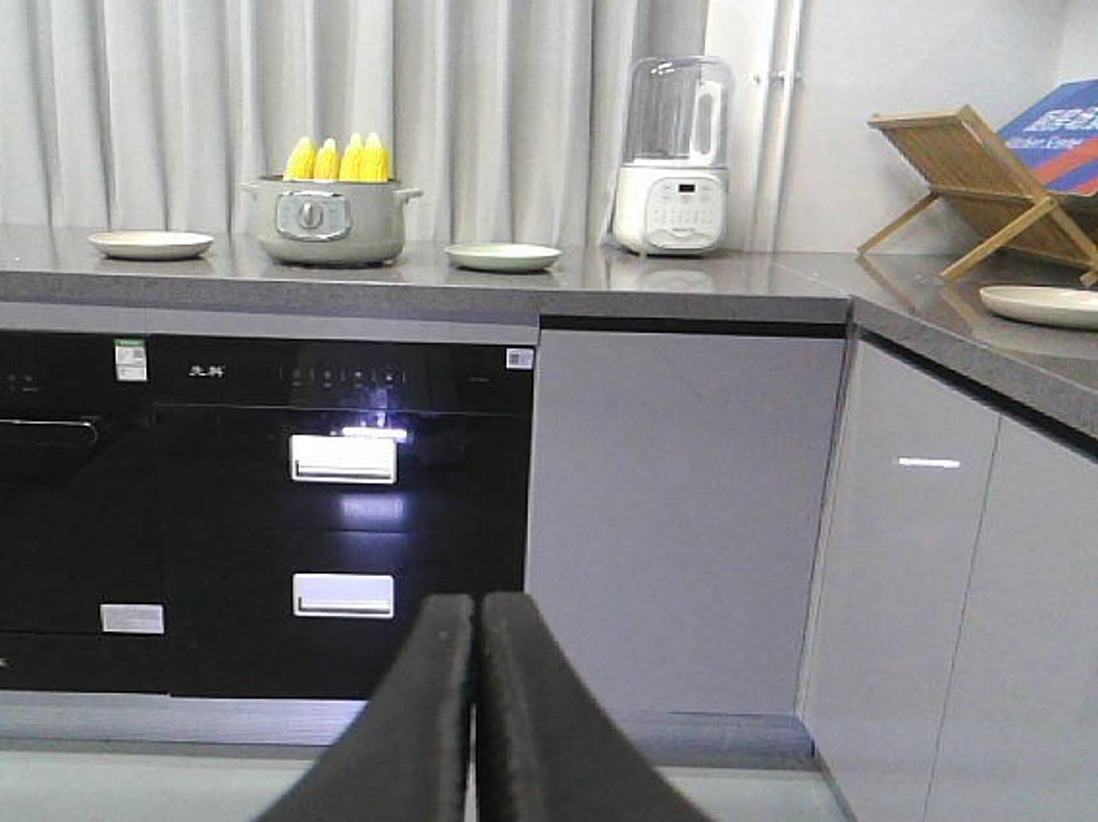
Operator: A person stands in front of the camera, facing it. Which of their hands, right or left, is nearer to the cream plate at x=137, y=245? Answer in JSON.
Robot: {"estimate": "right"}
Operator: Should a person facing the camera turn left to look at the cream plate at x=137, y=245? Answer in JSON.
Robot: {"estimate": "no"}
Operator: If a grasp were aimed at the exact centre of this view, on which side of the gripper would the pot at x=338, y=224 be, right or left? Answer in JSON.
Robot: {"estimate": "left"}
Operator: Pushing the pot at x=338, y=224 from its left side in the image, would it travel toward the edge or the middle of the photo? Answer in JSON.
Robot: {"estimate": "the middle"}
Operator: The wooden rack at x=967, y=166 gets reached by a sideways scan starting at the image centre if the scan goes which way, left or right? Answer in JSON.
Robot: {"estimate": "right"}
